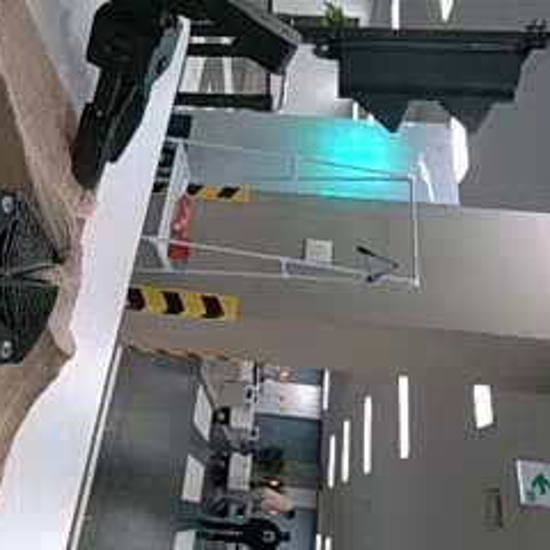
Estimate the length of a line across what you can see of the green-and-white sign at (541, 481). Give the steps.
Physical span ≈ 21.4 cm
Endpoints: (541, 464), (541, 505)
Span in pixels = 505 − 464 = 41 px
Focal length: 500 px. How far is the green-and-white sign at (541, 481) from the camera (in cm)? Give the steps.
Depth = focal length × physical span ÷ span in pixels = 500 × 21.4 ÷ 41 = 261.0 cm
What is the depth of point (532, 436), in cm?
317.8
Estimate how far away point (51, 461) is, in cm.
47.7
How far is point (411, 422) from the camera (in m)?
6.03
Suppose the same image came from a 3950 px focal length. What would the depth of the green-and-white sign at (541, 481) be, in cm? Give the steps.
Depth = focal length × physical span ÷ span in pixels = 3950 × 21.4 ÷ 41 = 2061.7 cm
